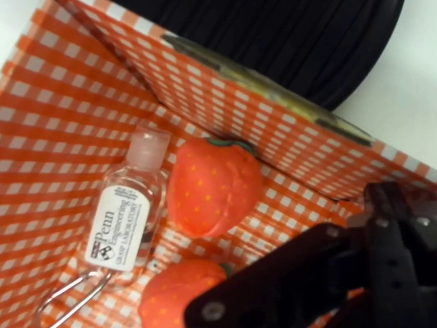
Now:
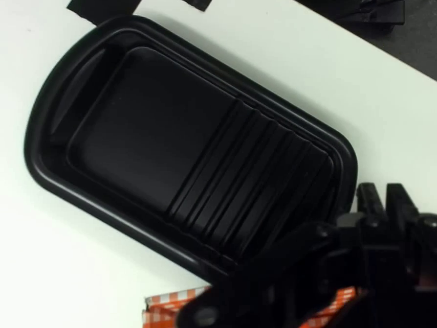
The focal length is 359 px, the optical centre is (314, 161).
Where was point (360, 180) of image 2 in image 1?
[406, 0]
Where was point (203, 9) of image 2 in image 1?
out of view
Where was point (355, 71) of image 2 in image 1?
out of view
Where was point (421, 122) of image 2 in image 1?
out of view
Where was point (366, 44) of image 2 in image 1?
out of view
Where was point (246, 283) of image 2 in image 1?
on the gripper
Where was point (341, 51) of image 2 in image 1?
out of view
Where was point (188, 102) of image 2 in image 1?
out of view
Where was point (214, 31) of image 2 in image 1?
out of view
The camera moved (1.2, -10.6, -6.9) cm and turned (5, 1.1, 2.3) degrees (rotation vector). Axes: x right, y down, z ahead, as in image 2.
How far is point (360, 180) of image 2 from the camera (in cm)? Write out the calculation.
Same point in image 1: (406, 0)
Lens distortion: small
Corrected for the turn = (406, 0) rotated by (-5, -1.1, -2.3) degrees = (390, 34)
Shift in y = 34 - 180 = -146 px
Pixels from centre = 34 - 161 = -127 px
Depth = (focal length * move down - pixels from centre * move ahead) / shift = (359 * (-10.6) - (-127) * (-6.9)) / (-146) = (-3805.4 - 876.3) / (-146) = -4681.7 / (-146) = 32.1 cm
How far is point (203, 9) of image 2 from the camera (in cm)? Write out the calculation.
Same point in image 1: out of view, so can't triangulate
Depth by eye ~ 31.6 cm
